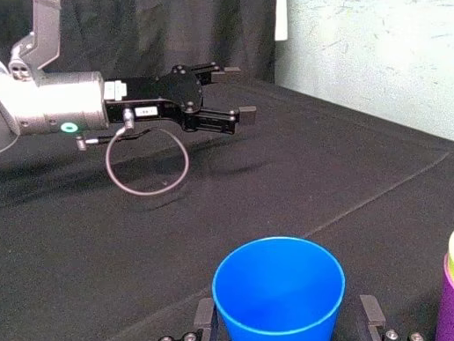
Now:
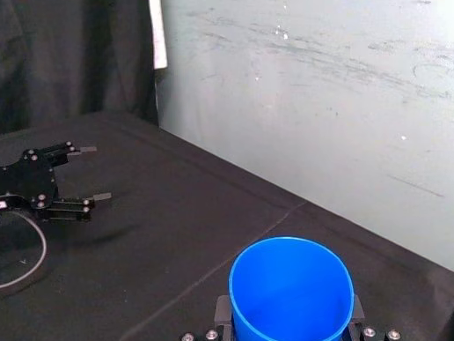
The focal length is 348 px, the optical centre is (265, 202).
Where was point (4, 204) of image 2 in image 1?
[156, 111]
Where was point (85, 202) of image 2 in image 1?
[231, 112]
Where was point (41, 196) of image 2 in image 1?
[190, 103]
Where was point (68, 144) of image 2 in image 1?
[212, 64]
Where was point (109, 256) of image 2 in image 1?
[246, 184]
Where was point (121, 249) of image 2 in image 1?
[258, 179]
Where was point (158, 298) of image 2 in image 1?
[303, 223]
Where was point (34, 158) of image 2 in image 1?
[183, 72]
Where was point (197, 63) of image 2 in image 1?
[319, 33]
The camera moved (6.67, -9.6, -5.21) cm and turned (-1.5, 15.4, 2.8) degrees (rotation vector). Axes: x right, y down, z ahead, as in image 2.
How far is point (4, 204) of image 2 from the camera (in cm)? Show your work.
In image 1: (156, 111)
Lens distortion: small
Without the rotation = (156, 111) rotated by (1.5, -15.4, -2.8) degrees = (34, 97)
Disparity in y = 97 − 204 = -107 px
Pixels from centre = 97 − 202 = -105 px
Depth = (focal length × move down − pixels from centre × move ahead) ÷ disparity = (348 × (-9.6) − (-105) × (-5.21)) ÷ (-107) = (-3340.8 − 547.05) ÷ (-107) = -3887.85 ÷ (-107) = 36.3 cm
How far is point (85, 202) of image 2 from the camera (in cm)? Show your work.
In image 1: (231, 112)
Lens distortion: small
Without the rotation = (231, 112) rotated by (1.5, -15.4, -2.8) degrees = (126, 100)
Disparity in y = 100 − 202 = -102 px
Pixels from centre = 100 − 202 = -102 px
Depth = (focal length × move down − pixels from centre × move ahead) ÷ disparity = (348 × (-9.6) − (-102) × (-5.21)) ÷ (-102) = (-3340.8 − 531.42) ÷ (-102) = -3872.22 ÷ (-102) = 38.0 cm
